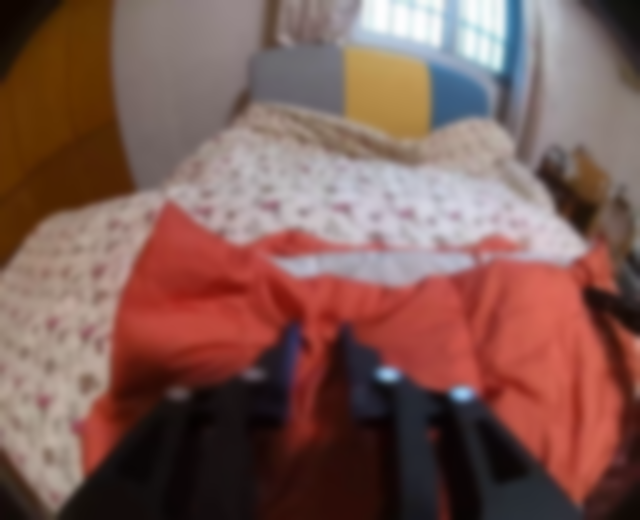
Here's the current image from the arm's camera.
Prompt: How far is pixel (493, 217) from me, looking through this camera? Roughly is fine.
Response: It's about 38 cm away.

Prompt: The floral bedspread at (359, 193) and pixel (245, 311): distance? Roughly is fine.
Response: Looks like 30 cm.

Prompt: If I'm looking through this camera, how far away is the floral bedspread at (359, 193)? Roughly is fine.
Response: Roughly 39 cm.

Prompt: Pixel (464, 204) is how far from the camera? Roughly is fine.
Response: I'd estimate 40 cm.

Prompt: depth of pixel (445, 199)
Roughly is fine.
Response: 40 cm from the camera.

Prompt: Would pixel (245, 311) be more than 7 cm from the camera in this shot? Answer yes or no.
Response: Yes.

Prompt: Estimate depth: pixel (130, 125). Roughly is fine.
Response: Its depth is about 98 cm.

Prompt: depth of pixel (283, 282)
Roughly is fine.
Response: It's about 15 cm away.

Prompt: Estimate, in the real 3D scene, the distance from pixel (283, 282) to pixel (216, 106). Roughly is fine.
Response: Around 133 cm, point to point.

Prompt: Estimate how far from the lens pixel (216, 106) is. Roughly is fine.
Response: Roughly 102 cm from the viewpoint.

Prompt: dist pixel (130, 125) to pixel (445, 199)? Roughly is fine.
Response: I'd say 168 cm.

